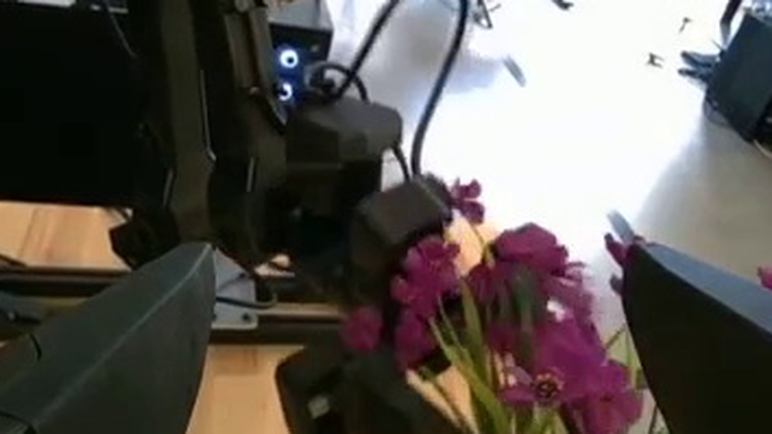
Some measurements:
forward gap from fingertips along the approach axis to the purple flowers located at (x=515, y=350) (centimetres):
21
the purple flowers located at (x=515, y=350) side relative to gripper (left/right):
right
